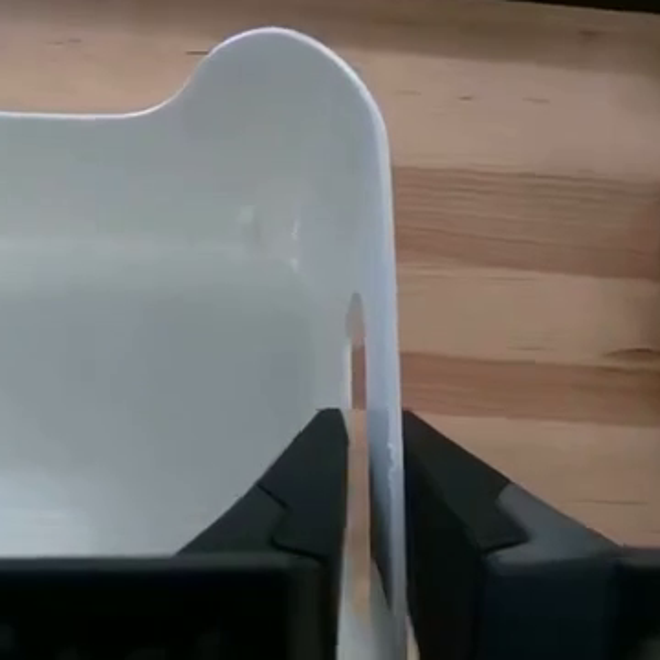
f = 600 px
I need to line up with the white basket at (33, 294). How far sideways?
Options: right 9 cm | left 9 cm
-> left 9 cm
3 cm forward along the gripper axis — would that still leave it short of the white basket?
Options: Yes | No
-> Yes
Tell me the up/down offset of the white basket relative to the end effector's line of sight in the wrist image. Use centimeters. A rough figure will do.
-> Up 1 cm.
